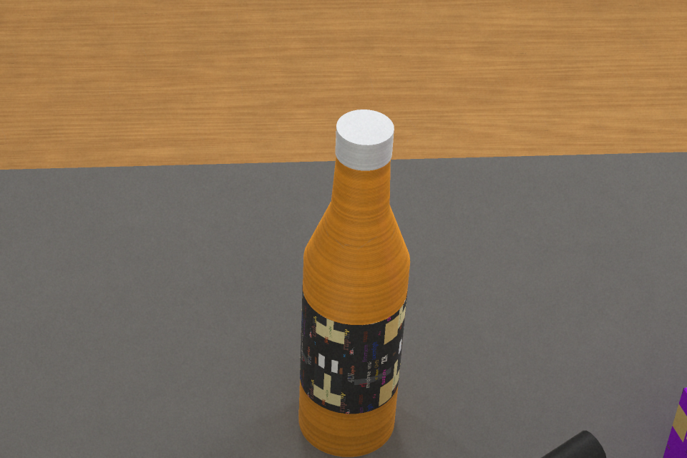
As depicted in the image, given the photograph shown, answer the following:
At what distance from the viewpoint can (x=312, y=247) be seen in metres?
0.799

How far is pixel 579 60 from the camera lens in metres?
2.265

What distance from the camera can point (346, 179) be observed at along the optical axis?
75.8 centimetres

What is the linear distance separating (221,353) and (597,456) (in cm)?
26.5

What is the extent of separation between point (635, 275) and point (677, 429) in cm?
17.2

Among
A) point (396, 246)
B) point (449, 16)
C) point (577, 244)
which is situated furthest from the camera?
point (449, 16)

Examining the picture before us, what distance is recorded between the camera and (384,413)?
0.868 meters

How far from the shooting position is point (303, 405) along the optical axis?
87.5 centimetres

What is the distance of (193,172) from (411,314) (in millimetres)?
213

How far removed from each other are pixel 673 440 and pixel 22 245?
46.0cm

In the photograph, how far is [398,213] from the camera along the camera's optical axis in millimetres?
1051

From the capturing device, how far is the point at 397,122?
2128mm

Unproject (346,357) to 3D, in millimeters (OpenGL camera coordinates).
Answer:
(2, -73, -822)

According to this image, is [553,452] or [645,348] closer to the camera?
[553,452]

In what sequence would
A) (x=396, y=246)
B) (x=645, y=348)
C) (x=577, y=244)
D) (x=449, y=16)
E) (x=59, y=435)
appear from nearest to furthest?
(x=396, y=246) < (x=59, y=435) < (x=645, y=348) < (x=577, y=244) < (x=449, y=16)

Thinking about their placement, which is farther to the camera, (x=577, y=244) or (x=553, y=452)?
(x=577, y=244)

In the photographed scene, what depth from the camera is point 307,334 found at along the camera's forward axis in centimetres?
83.2

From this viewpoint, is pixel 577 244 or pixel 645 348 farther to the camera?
pixel 577 244

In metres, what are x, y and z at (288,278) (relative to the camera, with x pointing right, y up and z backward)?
(-0.038, -0.034, -0.996)

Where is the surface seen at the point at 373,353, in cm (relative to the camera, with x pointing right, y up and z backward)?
(1.7, -7.1, -82.3)

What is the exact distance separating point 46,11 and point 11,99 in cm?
23.4

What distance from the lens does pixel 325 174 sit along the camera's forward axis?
1.081 m

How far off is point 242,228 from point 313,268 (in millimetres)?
242
